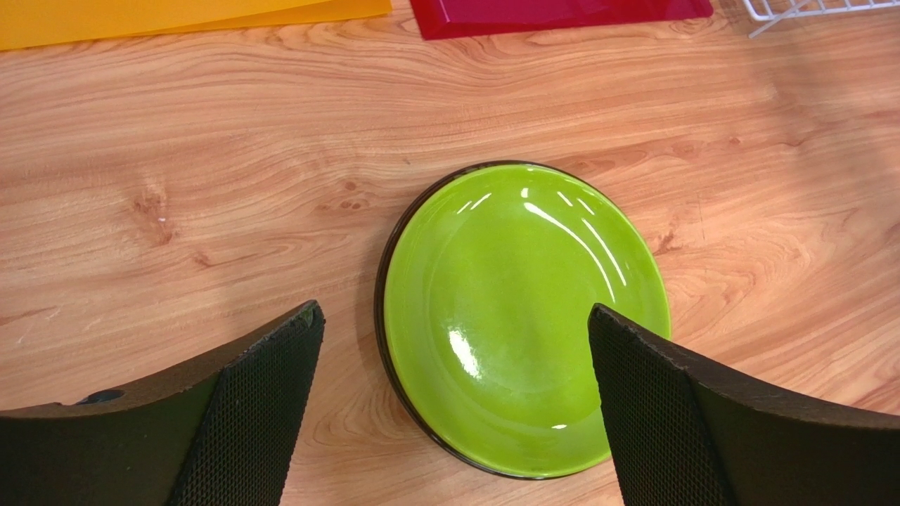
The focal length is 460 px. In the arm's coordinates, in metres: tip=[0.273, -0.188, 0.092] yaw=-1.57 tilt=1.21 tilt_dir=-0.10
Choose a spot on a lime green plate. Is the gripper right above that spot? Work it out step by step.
Lime green plate: at (517, 248)
Spot straight below the gripper: (417, 341)
Gap right in the picture ≈ 0.054 m
Gap up in the picture ≈ 0.053 m
Picture right, in the arm's axes = (cos(yaw), sin(yaw)) = (cos(-1.57), sin(-1.57)) = (0.001, -1.000)
Picture up, in the arm's axes = (-sin(yaw), cos(yaw)) = (1.000, 0.001)
Move = gap right × picture right + gap up × picture up = 0.054 × (0.001, -1.000) + 0.053 × (1.000, 0.001) = (0.053, -0.054) m
Target = tip + move = (0.273, -0.188) + (0.053, -0.054) = (0.326, -0.242) m
Length of the move = √(0.053² + (-0.054)²) = 0.076 m
Lined up (within 0.02 m)? 0.076 ≥ 0.02, so no
